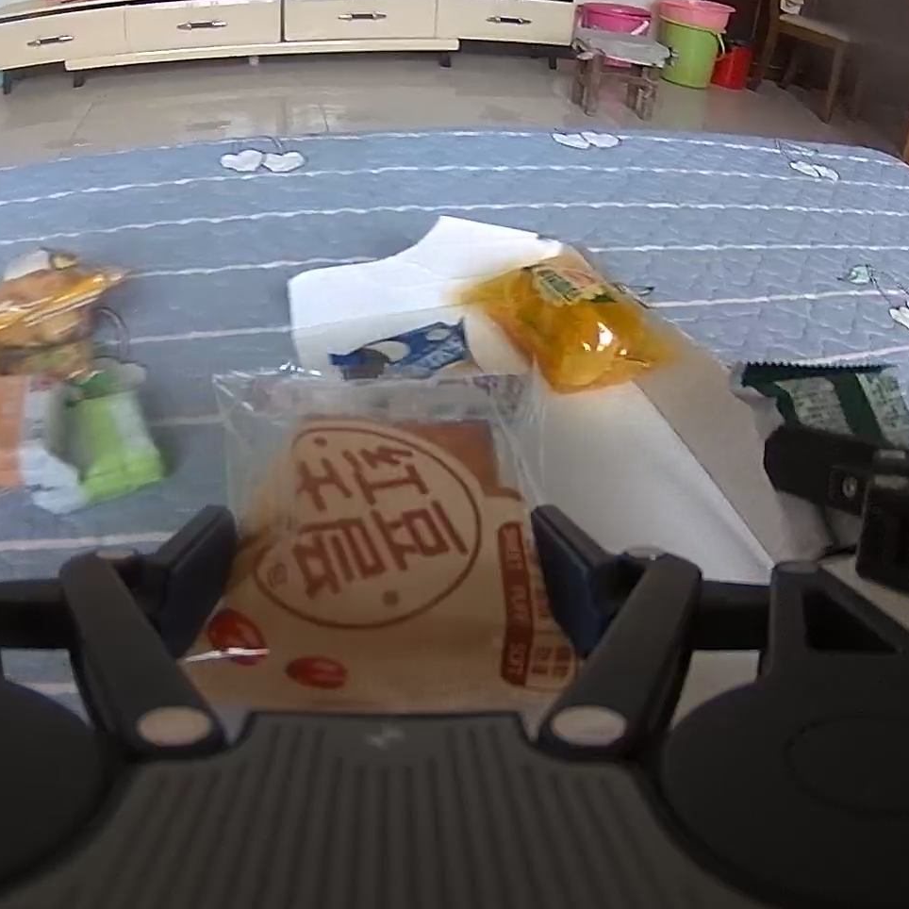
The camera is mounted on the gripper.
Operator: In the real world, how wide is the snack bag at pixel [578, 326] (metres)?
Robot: 0.055 m
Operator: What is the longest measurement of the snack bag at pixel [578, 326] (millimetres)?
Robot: 79 mm
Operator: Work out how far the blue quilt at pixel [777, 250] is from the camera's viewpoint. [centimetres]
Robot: 48.9 cm
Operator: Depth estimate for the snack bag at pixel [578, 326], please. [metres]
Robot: 0.326 m
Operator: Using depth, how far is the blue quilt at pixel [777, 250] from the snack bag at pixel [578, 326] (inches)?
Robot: 11.0 in
